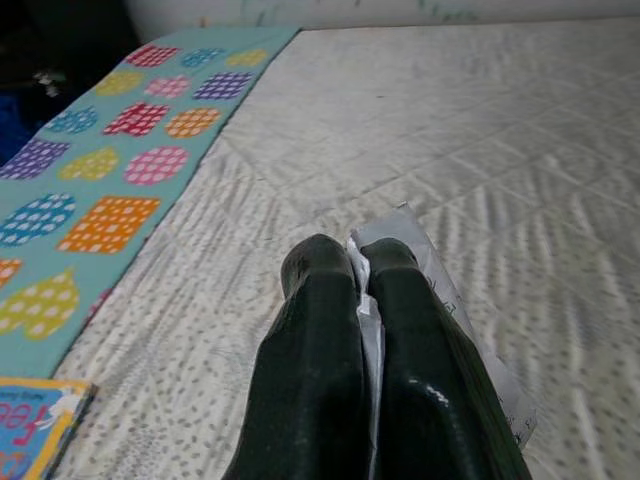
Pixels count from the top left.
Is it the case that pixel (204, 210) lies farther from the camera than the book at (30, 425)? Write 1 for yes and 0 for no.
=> 1
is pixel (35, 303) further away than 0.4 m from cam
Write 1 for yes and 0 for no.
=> 1
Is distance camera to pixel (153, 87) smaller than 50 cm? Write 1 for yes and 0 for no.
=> 0
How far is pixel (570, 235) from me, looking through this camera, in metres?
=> 0.557 m.
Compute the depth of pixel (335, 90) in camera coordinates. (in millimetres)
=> 943 mm.
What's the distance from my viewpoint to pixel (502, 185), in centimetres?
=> 64.5 cm.
